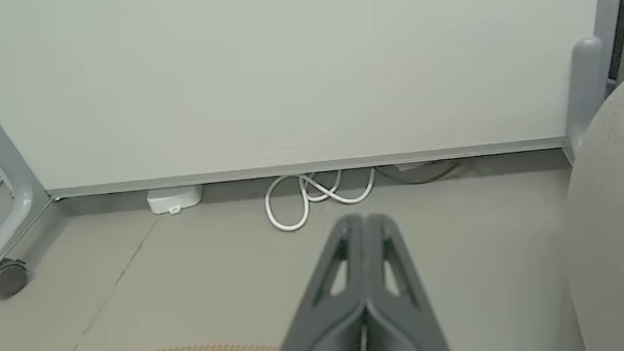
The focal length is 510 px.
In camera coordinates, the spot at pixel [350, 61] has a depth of 74.9 cm.
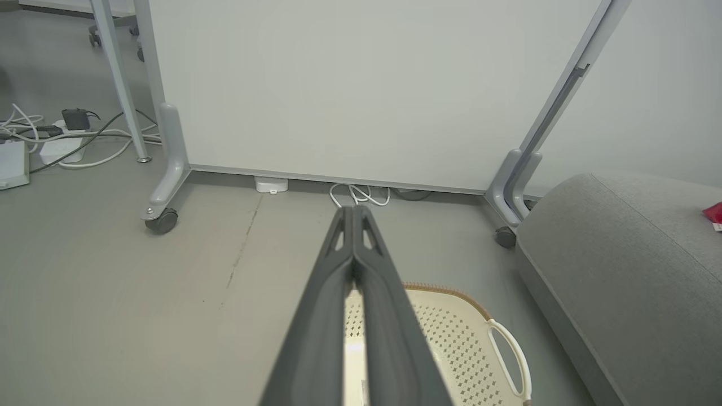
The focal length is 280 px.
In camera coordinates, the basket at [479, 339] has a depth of 45.1 cm.
